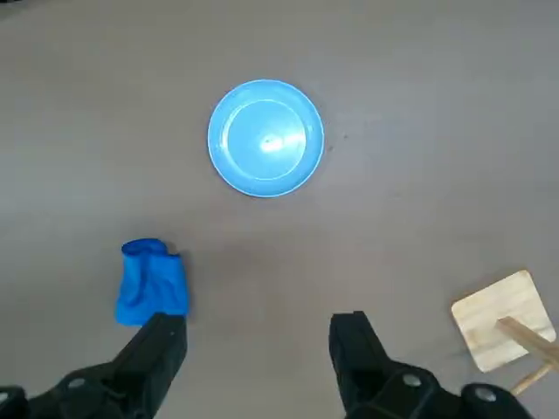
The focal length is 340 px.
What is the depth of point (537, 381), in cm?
66.7
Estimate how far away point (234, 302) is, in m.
0.639
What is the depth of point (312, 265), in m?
0.630
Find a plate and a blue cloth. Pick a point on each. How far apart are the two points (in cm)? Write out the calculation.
Plate: pixel (265, 130), depth ≈ 58.8 cm
Blue cloth: pixel (154, 277), depth ≈ 59.8 cm
Offset in the image plane ≈ 32.5 cm
Depth offset = 59.8 − 58.8 = 1.0 cm
Total distance = √(offset in the image plane² + depth offset²) = √(32.5² + 1.0²) = 32.5 cm
